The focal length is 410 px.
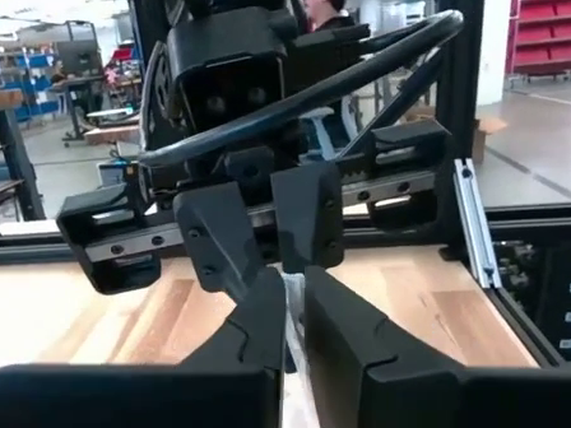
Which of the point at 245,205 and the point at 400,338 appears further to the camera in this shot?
the point at 245,205

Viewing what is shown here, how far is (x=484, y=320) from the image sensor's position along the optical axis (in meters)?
0.404

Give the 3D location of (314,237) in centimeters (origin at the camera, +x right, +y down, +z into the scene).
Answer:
(1.2, 1.0, 17.7)

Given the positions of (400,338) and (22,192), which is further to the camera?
(22,192)

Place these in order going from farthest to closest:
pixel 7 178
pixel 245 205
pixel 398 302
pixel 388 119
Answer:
pixel 7 178 → pixel 388 119 → pixel 398 302 → pixel 245 205

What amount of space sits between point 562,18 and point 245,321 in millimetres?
6732

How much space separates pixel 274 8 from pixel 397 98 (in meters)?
0.333

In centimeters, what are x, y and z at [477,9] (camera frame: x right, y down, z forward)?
(20.2, -21.6, 44.9)

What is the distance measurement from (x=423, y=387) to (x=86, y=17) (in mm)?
5617

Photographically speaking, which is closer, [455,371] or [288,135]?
[455,371]

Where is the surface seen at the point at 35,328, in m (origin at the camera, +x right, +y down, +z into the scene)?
(-0.280, 0.128, 0.440)

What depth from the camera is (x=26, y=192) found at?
1748 mm

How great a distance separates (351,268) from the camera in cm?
51.9

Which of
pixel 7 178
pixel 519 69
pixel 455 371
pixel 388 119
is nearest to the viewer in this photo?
pixel 455 371

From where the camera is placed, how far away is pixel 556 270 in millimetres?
548

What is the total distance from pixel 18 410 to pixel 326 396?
0.060 meters

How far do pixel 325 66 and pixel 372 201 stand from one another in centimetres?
7.1

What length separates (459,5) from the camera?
0.447 m

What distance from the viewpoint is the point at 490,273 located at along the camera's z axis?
1.510 ft

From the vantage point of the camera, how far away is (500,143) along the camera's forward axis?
400.5 cm

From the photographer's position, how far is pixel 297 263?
0.575 feet

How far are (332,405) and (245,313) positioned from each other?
24 mm

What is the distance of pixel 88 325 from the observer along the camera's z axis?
0.439 meters
